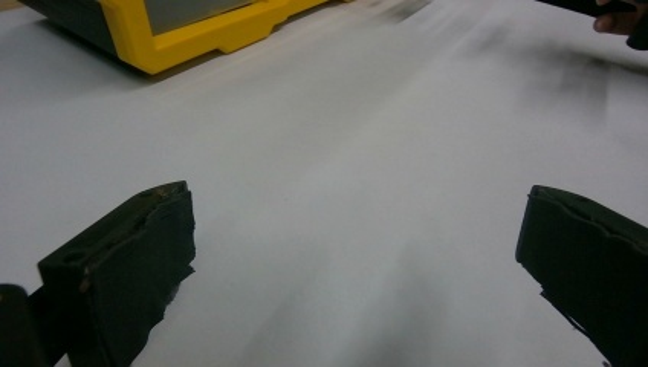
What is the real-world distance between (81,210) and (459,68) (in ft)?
0.996

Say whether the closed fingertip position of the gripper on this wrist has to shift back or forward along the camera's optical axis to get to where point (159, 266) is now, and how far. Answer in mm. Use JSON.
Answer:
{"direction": "back", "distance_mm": 40}

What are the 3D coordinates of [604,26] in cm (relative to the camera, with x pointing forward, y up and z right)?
(32.8, 15.7, 27.9)

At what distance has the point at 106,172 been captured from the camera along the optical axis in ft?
0.551

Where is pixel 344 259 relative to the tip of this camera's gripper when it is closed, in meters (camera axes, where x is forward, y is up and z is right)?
(0.037, -0.027, 0.000)

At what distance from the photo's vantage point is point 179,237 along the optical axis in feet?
0.268

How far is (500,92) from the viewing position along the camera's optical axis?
28.0cm

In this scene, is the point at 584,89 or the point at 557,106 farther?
the point at 584,89

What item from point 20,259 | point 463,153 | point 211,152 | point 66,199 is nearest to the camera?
point 20,259

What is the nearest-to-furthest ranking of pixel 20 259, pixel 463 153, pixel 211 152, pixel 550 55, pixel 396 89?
pixel 20 259
pixel 211 152
pixel 463 153
pixel 396 89
pixel 550 55

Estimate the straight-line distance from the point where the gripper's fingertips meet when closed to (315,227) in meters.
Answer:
0.051

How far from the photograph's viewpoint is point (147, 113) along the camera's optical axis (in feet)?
0.666

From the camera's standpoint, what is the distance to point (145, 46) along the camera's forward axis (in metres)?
0.206

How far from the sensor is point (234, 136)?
199 millimetres

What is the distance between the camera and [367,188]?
7.19 inches

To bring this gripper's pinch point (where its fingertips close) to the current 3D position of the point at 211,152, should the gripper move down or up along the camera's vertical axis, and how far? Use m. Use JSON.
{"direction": "up", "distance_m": 0.025}

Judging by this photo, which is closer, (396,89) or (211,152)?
(211,152)

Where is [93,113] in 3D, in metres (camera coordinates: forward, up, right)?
(0.197, 0.042, -0.138)

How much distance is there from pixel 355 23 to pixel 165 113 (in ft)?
0.746

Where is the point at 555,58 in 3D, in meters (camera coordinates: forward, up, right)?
(0.343, 0.131, 0.241)

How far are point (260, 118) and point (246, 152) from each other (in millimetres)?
34

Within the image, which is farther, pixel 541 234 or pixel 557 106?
pixel 557 106

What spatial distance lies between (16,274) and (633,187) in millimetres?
332

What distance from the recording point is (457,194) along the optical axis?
0.618 feet

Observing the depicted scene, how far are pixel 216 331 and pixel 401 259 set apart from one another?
0.085 meters

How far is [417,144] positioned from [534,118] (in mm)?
113

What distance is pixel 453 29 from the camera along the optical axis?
367mm
